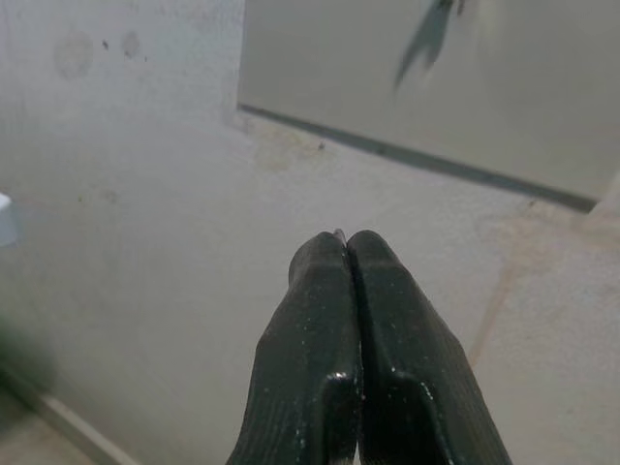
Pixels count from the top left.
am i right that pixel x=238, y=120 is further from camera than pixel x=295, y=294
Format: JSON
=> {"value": true}
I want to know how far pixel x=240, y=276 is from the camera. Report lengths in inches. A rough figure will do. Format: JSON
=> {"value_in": 18}
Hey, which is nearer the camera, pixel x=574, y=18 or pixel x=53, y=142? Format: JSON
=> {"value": "pixel x=574, y=18"}
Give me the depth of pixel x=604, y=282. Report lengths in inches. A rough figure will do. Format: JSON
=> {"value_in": 10}
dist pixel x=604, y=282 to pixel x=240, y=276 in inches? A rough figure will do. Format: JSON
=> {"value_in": 13}
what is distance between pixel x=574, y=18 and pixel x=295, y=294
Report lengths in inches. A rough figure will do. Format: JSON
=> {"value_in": 10}
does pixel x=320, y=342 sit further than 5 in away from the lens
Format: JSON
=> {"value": false}
